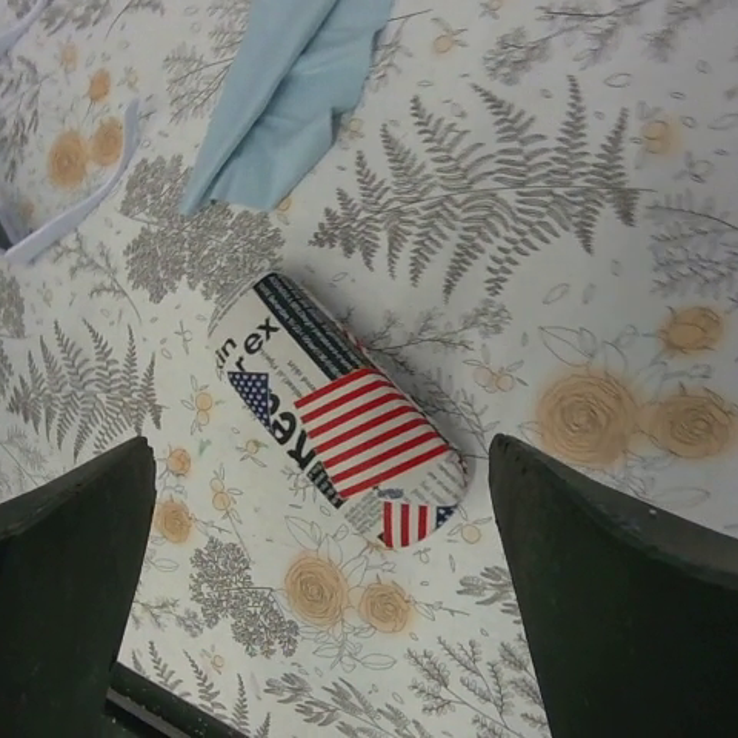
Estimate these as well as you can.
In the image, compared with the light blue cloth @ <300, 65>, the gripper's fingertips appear lower.
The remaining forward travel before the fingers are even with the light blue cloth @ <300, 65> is 0.25 m.
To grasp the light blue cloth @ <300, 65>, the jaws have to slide left.
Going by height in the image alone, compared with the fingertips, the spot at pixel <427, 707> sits lower.
